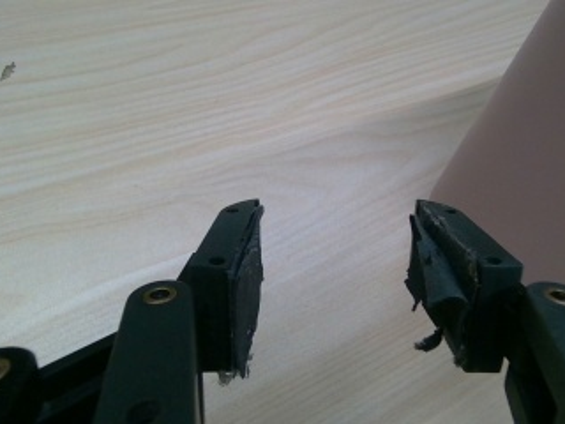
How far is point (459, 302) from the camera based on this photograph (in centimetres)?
7.5

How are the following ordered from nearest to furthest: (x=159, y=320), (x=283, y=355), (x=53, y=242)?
(x=159, y=320) → (x=283, y=355) → (x=53, y=242)

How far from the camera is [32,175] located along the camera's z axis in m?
0.189

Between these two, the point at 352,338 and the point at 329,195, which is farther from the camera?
the point at 329,195

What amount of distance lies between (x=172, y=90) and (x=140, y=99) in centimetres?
1.9

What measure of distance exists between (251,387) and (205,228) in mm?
72

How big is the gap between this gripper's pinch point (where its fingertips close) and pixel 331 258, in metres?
0.065

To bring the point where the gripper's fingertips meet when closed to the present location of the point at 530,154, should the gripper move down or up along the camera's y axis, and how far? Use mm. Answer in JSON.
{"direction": "up", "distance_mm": 26}

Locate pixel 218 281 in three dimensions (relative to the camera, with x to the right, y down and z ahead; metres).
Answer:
(-0.012, 0.014, 0.075)

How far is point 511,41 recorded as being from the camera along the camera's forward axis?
29.3cm

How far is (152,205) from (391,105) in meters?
0.154

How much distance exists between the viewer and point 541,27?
107mm

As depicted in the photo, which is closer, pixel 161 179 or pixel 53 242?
pixel 53 242

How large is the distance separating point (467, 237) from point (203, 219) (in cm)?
12.7

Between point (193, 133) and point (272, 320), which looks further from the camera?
point (193, 133)

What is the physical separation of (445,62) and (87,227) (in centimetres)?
25.1

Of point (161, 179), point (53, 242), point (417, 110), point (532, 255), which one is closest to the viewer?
point (532, 255)

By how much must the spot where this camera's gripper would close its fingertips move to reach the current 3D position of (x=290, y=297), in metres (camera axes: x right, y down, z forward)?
(-0.013, 0.029, 0.051)

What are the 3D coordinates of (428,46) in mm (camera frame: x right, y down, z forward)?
(108, -122, 277)

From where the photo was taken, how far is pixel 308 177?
0.657 feet

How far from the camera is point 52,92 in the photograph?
8.68 inches

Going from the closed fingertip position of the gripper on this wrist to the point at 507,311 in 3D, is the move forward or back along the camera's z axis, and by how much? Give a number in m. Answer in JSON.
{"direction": "back", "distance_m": 0.042}

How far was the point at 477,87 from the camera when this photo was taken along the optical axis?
0.256 m

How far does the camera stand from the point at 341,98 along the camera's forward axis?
237 millimetres

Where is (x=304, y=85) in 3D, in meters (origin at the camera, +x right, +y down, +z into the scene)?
(0.014, -0.079, 0.241)

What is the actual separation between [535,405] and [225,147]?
0.177 metres

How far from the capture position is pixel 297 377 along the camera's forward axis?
147mm
